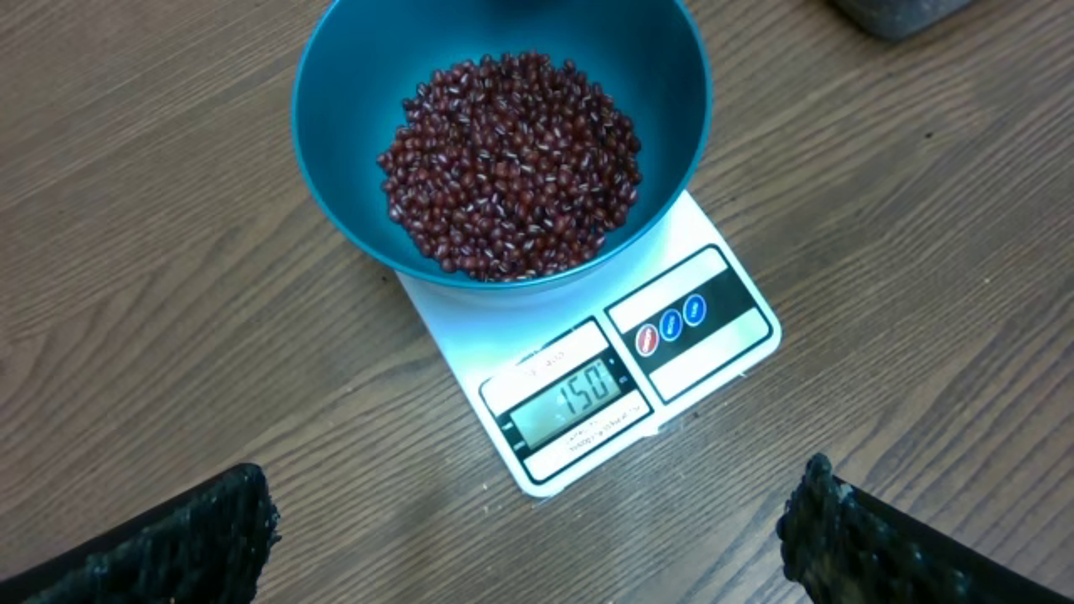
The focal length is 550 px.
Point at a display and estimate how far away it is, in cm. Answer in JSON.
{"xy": [573, 400], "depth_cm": 26.6}
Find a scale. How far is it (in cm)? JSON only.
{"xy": [588, 358], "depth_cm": 26.8}
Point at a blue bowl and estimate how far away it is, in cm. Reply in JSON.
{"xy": [381, 42], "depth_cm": 25.4}
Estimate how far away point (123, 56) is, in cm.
35.6
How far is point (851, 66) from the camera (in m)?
0.328
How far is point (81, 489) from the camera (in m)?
0.279
